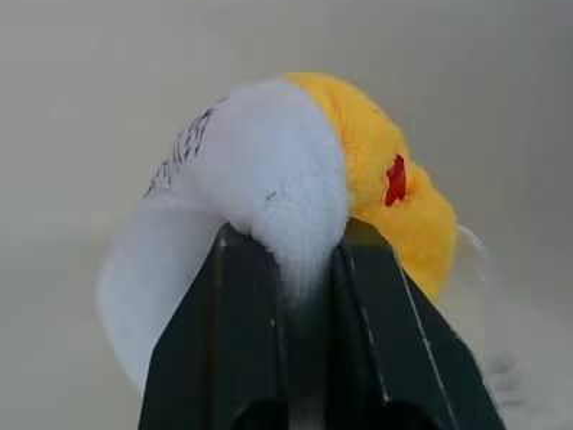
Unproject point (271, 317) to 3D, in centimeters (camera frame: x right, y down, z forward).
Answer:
(-0.2, 1.2, 6.5)

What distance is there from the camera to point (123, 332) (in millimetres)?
106

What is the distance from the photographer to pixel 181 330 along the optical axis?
0.215 feet

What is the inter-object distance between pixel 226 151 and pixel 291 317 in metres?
0.027

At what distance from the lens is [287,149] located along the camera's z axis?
0.080m

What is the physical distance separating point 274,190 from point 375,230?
0.016 metres

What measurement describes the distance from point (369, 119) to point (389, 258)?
0.033 m

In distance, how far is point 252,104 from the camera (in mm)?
90

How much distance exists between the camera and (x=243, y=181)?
80mm

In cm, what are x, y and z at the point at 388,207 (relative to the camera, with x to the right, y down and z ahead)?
(1.8, -0.1, 10.3)

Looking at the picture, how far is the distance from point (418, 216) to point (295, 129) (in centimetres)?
3.5

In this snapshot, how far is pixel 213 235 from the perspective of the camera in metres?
0.087

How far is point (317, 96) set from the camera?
0.093m

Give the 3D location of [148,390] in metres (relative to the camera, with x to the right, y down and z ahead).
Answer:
(-0.015, 0.019, 0.062)

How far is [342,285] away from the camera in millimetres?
71

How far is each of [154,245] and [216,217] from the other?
1.9 cm

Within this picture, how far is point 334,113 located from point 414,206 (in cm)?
2.6

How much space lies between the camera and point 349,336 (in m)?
0.066
